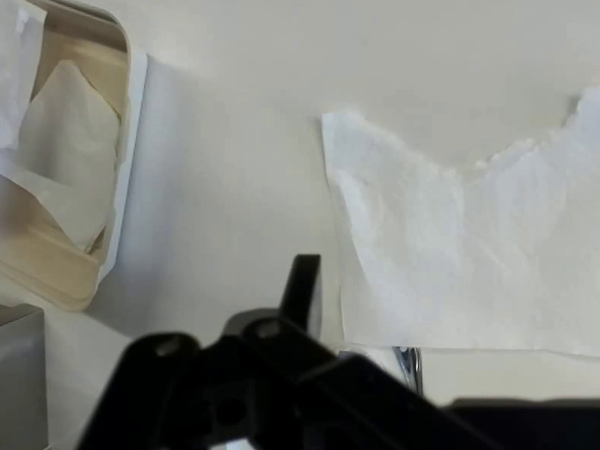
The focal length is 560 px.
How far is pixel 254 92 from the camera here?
43.6cm

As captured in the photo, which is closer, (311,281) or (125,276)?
(311,281)

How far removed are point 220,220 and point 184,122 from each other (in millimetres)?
85

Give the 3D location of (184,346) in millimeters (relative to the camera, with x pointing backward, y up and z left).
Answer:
(-111, -23, 22)

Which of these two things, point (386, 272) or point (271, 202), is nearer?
point (386, 272)

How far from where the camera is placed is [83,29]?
47.5 cm

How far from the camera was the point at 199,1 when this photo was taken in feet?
1.446

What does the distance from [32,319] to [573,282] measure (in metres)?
0.489

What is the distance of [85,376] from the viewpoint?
1.885 ft

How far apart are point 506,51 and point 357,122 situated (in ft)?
0.373

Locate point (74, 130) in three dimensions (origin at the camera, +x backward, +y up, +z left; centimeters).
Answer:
(-50.6, 8.2, 19.2)

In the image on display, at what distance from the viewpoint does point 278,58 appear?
421mm

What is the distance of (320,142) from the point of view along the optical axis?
1.379 feet

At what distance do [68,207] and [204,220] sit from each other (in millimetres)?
136

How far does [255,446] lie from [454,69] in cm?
31.2

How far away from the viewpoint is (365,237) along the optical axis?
1.377 ft

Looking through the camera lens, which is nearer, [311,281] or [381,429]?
[381,429]

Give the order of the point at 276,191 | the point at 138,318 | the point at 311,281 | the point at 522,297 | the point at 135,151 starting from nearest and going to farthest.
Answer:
the point at 311,281, the point at 522,297, the point at 276,191, the point at 135,151, the point at 138,318

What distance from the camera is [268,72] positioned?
42.7 cm

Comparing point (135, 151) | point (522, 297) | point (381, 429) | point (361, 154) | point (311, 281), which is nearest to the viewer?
point (381, 429)

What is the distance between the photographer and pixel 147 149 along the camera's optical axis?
1.605ft

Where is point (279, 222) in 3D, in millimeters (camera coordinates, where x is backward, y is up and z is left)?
(-449, 2, 16)
